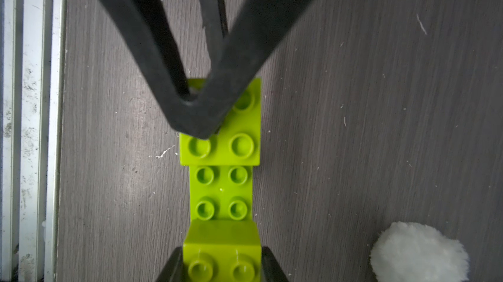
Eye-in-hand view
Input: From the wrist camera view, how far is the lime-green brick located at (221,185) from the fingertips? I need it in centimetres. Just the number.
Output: 3.2
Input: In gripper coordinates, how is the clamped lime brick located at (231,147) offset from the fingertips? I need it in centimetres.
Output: 0.1 right, 5.2 up and 0.5 forward
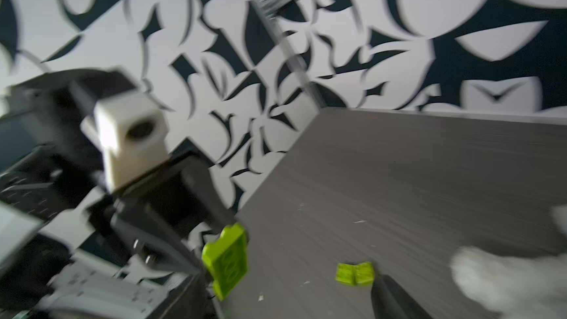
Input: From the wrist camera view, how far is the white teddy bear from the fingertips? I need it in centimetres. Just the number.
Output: 33.9
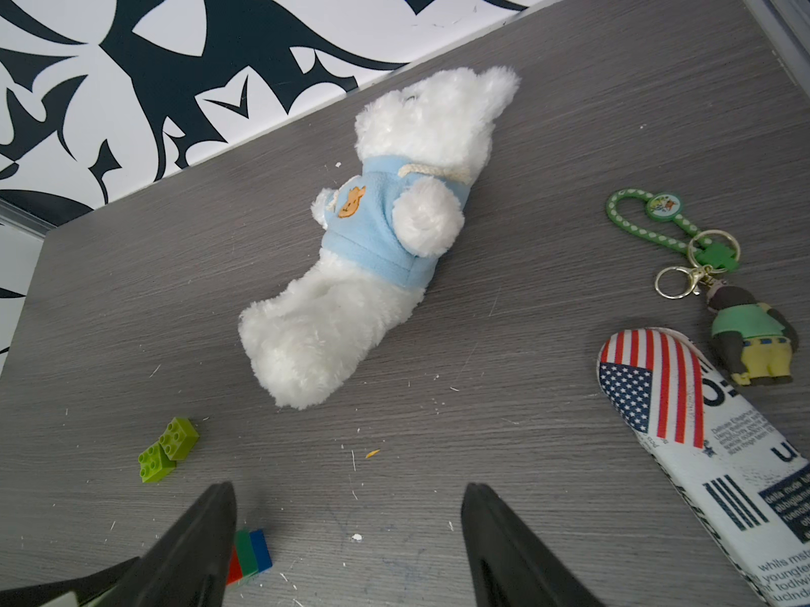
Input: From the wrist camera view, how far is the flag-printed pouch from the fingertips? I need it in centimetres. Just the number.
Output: 23.9
